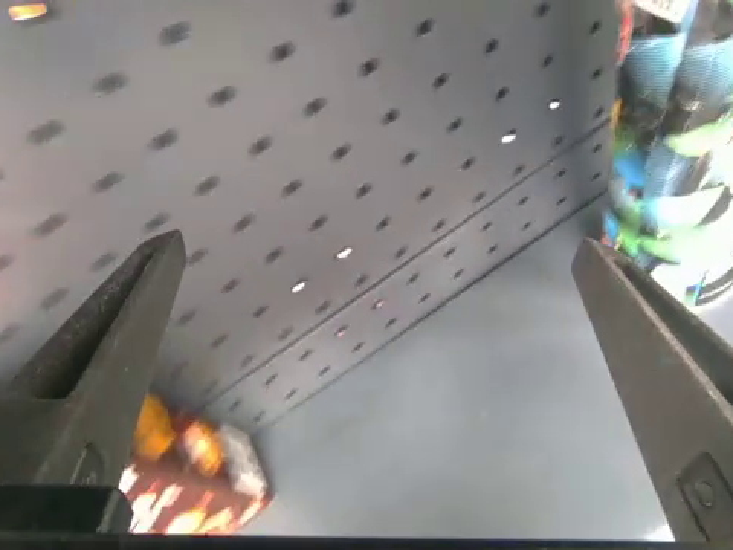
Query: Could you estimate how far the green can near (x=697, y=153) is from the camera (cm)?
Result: 17.7 cm.
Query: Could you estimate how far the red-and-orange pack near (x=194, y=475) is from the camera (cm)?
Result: 22.7 cm.
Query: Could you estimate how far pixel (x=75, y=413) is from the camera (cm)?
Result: 7.5 cm.
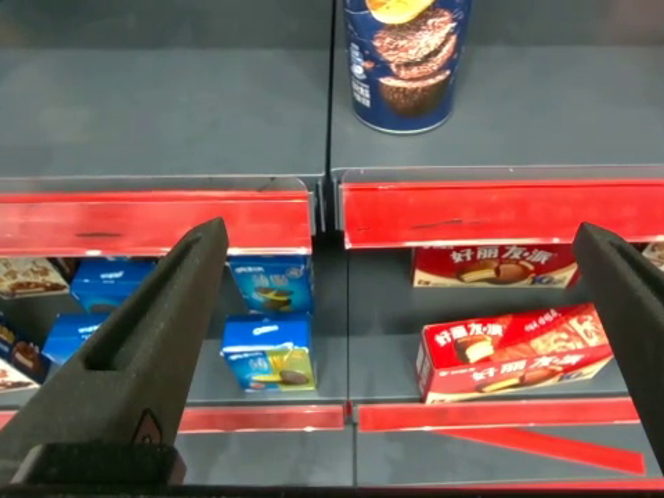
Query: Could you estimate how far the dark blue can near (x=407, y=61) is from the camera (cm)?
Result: 24.0 cm.
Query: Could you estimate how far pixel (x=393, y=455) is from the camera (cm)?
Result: 63.0 cm.
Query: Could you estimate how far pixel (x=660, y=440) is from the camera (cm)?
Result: 8.3 cm.
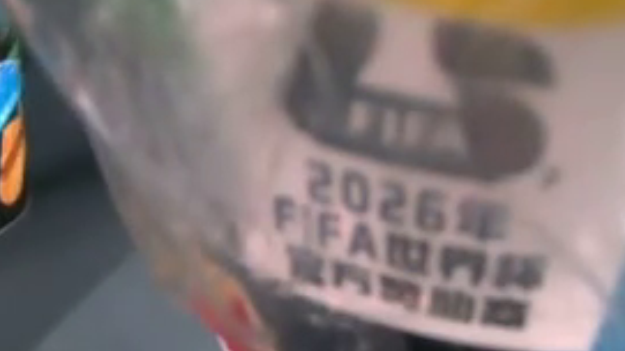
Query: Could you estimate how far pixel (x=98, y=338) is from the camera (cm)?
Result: 29.6 cm.
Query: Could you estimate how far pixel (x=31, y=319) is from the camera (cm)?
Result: 29.7 cm.
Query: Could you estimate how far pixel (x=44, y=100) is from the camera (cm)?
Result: 39.8 cm.
